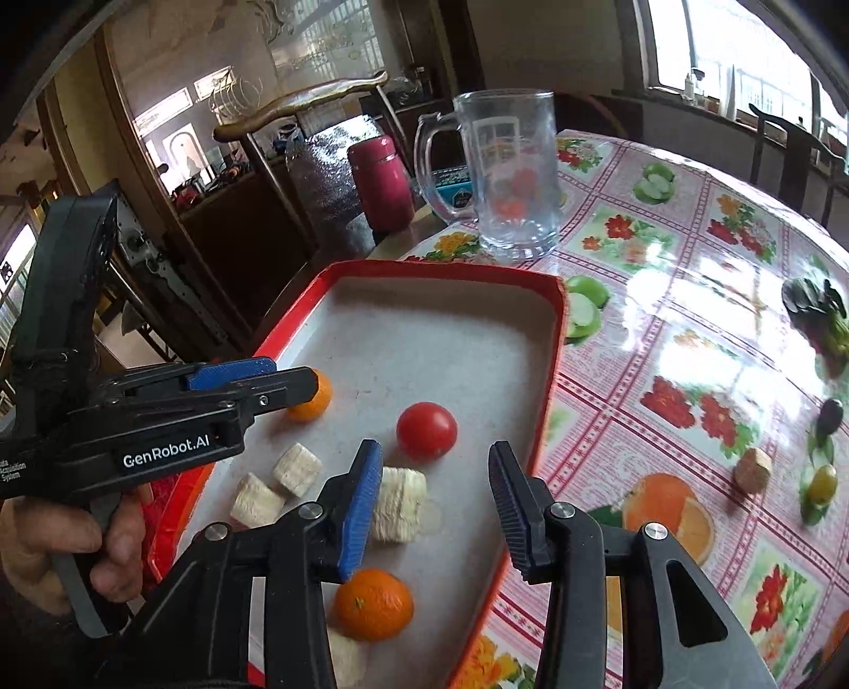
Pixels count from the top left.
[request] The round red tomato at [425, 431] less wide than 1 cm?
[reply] No.
